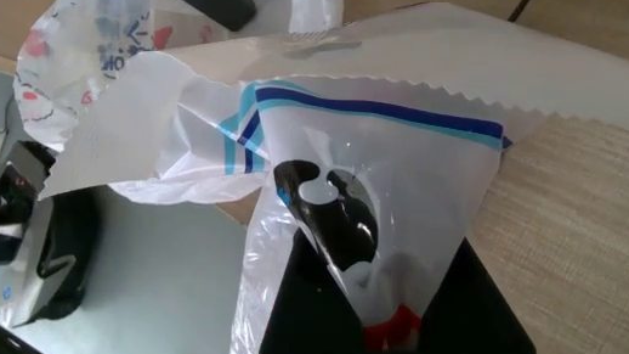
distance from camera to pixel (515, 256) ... 26.5 cm.
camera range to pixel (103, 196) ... 156.0 cm.
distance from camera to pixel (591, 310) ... 24.0 cm.
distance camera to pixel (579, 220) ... 24.9 cm.
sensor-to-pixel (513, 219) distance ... 26.8 cm.
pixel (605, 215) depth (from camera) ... 24.3 cm.
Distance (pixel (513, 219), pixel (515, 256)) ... 2.5 cm.
